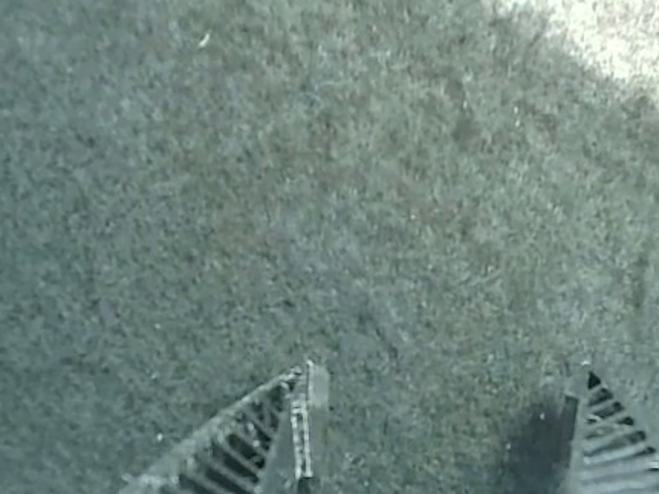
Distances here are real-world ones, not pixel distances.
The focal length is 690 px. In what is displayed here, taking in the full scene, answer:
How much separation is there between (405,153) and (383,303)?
32 mm

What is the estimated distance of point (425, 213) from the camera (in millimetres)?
142

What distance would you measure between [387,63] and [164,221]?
5.7 centimetres

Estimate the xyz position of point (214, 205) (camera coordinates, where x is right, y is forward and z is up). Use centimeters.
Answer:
(-2.3, 14.3, 0.8)

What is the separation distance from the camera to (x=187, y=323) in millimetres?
138

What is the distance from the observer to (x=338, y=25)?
0.150 metres

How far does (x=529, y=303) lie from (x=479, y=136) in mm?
36

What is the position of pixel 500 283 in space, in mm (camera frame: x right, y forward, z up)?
(35, 140, -7)

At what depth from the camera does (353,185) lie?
5.64 inches

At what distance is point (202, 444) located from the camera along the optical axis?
10.4 cm

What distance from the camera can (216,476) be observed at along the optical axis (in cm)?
9.9

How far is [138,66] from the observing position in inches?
5.85

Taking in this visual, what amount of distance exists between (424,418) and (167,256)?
0.198 ft

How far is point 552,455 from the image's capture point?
0.435ft

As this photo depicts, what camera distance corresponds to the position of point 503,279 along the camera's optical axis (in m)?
0.140

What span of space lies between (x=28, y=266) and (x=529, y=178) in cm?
10.3

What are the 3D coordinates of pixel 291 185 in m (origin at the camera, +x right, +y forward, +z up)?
(-0.008, 0.143, 0.013)

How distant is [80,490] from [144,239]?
4.9 cm
